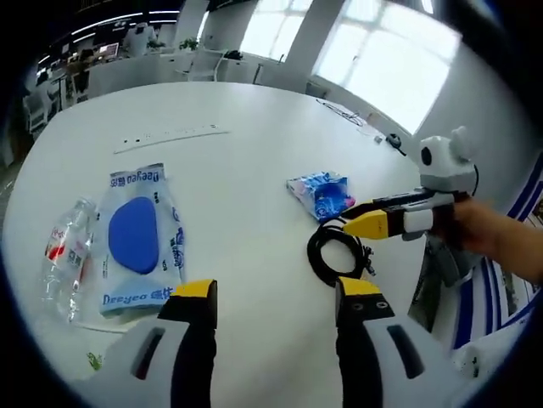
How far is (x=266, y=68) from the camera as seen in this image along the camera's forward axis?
7.841 feet

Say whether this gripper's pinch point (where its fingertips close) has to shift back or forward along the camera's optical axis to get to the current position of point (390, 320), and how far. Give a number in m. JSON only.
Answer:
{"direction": "back", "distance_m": 0.070}

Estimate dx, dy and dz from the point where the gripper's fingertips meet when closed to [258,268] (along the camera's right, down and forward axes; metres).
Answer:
(-0.020, 0.032, 0.089)

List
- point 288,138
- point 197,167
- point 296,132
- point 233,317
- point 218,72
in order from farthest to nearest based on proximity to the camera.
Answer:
point 218,72 > point 296,132 > point 288,138 > point 197,167 > point 233,317

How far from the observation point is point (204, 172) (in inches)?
11.54

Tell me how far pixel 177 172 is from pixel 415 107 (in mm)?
2366

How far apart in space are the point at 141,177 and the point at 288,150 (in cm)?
34.7

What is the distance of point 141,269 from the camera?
0.15 metres

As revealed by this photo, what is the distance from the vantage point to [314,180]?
0.37 metres

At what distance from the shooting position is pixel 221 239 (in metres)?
0.22

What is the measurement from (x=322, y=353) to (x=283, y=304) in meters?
0.09

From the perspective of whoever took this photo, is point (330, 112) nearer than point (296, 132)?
No

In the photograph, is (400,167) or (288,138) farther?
(400,167)

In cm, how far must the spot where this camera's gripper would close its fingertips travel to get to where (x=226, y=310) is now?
9.5

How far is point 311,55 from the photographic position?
79.34 inches

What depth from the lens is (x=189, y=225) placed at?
219mm

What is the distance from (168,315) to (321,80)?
9.290 ft

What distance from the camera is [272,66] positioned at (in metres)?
2.38

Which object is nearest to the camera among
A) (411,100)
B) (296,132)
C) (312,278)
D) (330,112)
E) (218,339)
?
(218,339)

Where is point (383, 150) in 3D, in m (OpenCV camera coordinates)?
(0.643, -0.307, 0.903)

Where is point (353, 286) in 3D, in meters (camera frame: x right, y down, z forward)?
(0.044, 0.048, 0.088)

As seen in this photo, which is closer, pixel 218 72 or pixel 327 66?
pixel 327 66

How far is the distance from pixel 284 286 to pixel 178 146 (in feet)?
1.07

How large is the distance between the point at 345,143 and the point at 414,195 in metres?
0.56

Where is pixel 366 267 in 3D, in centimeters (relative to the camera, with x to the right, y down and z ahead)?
(14.4, 10.5, 25.0)

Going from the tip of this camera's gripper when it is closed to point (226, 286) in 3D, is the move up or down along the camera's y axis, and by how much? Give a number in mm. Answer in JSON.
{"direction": "down", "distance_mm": 46}

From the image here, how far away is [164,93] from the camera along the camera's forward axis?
51.1cm
